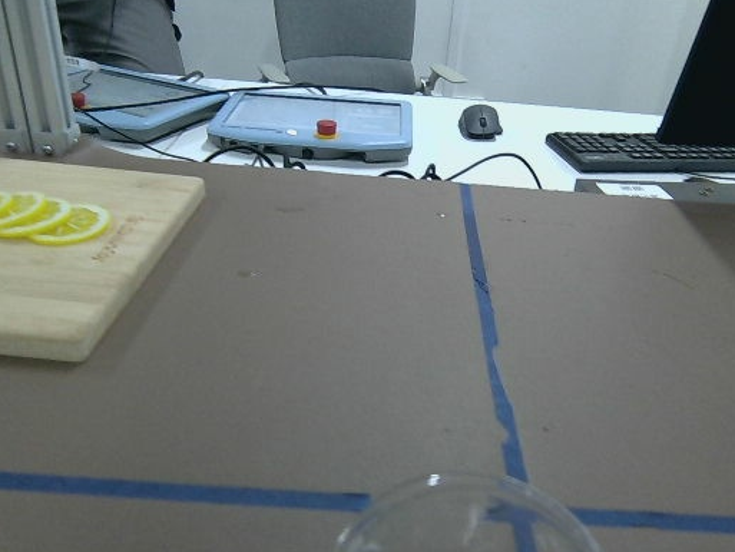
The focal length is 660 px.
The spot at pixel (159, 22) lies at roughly 59.5 inches from the camera.
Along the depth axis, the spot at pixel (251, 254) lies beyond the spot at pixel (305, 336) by 3.3 inches.
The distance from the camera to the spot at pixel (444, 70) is 79.7 inches.
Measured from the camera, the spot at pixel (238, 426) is 13.6 inches away.
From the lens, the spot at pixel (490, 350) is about 16.3 inches away.
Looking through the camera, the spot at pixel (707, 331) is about 17.6 inches away.
